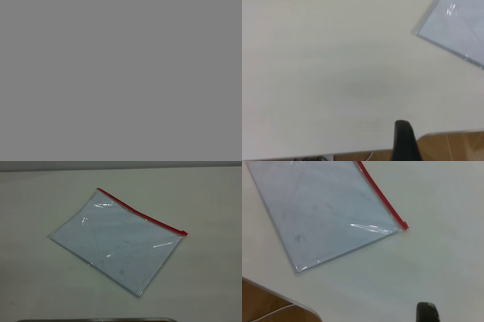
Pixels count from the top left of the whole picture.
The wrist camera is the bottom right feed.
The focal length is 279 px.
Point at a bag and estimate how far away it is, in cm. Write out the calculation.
Pixel: (321, 202)
Edges: (271, 218), (371, 177)
Apparent span = √((371 − 271)² + (218 − 177)²) = 108 px
Actual span ≈ 23.4 cm
Depth = focal length × actual span / apparent span = 279 × 23.4 / 108 = 60.4 cm
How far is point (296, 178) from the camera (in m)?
0.62
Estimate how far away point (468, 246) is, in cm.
56.5
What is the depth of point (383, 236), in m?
0.56
